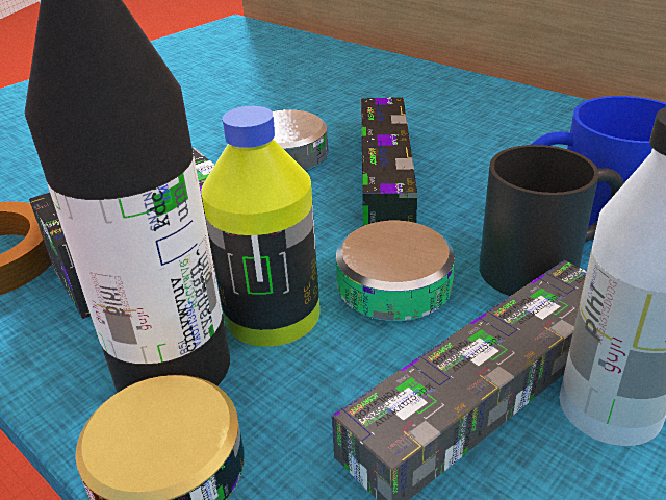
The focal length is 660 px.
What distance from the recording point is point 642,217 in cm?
30.2

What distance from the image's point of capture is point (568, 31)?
0.771m

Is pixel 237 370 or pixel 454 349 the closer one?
pixel 454 349

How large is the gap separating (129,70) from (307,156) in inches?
13.45

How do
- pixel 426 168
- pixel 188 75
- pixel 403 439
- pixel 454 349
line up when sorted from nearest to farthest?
pixel 403 439, pixel 454 349, pixel 426 168, pixel 188 75

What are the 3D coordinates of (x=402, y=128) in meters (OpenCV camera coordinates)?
(0.066, -0.116, 0.632)

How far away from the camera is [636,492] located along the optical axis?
1.138 feet

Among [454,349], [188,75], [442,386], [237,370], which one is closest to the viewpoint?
[442,386]

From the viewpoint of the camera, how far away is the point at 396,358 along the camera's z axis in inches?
17.10

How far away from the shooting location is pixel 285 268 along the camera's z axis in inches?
16.40

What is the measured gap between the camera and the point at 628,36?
729 millimetres

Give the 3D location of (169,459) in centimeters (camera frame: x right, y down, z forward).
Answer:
(-8.3, 10.6, 33.4)

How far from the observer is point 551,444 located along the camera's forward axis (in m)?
0.374

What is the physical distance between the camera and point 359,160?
0.664m

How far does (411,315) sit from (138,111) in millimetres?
234

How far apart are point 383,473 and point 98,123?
21.6 centimetres

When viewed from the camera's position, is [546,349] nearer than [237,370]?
Yes

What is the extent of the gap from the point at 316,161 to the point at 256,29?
0.481m

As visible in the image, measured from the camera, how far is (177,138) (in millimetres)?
330

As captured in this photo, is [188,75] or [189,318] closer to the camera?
[189,318]

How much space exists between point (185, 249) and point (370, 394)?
0.419ft

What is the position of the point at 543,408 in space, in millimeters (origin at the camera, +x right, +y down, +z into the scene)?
(126, 95, 395)

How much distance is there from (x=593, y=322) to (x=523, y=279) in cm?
12.7
